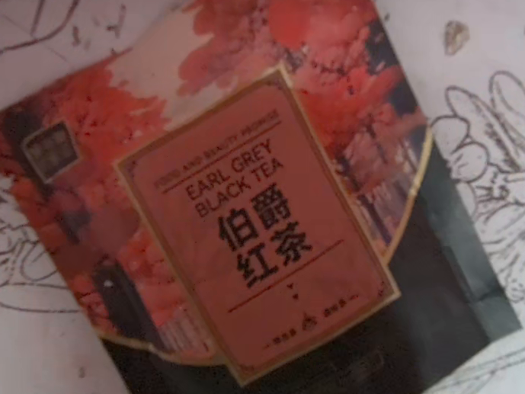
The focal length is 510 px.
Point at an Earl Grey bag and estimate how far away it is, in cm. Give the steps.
Location: (244, 218)
Endpoints: (91, 324), (426, 124)
Span in pixels = sqrt((426 - 91)^2 + (324 - 124)^2) = 390 px
Real span: about 7.7 cm
Distance = focal length * real span / span in pixels = 510 * 7.7 / 390 = 10.1 cm
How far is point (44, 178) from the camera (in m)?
0.10
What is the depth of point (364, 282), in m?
0.10
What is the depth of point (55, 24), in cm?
9.7
